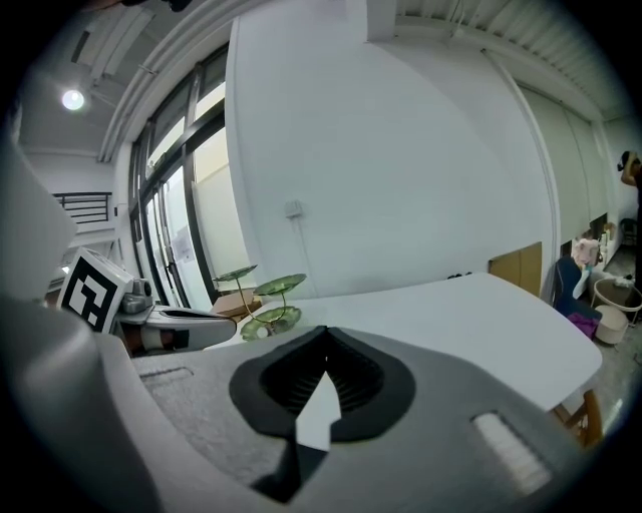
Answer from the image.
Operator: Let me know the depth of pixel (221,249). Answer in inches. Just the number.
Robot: 54
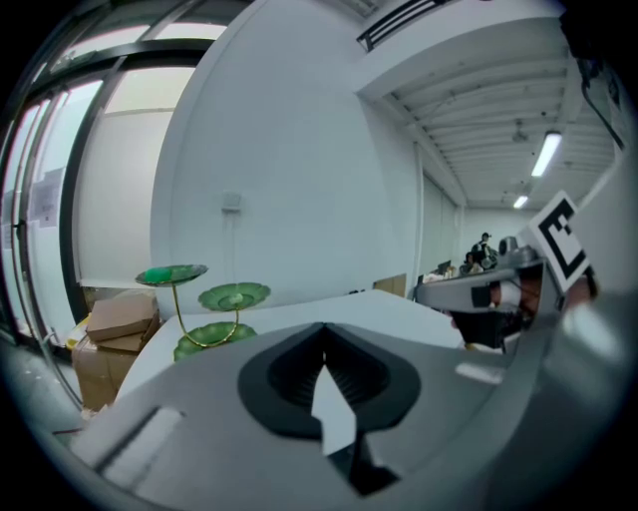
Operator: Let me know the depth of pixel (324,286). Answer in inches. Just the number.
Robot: 38
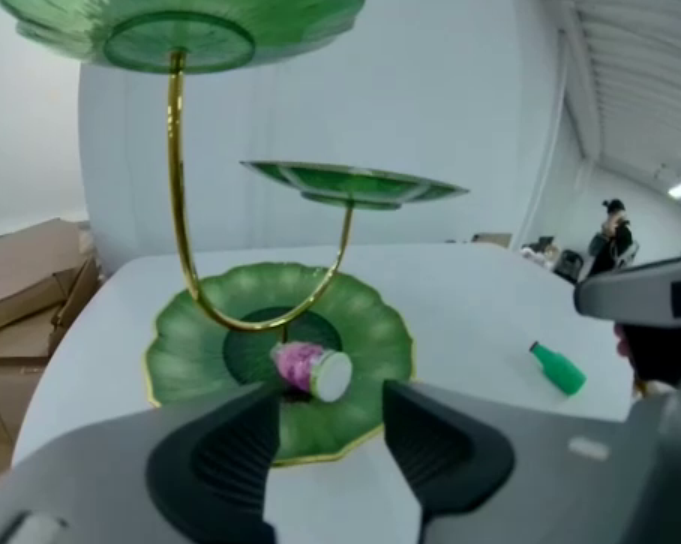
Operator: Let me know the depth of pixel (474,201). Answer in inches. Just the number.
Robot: 37
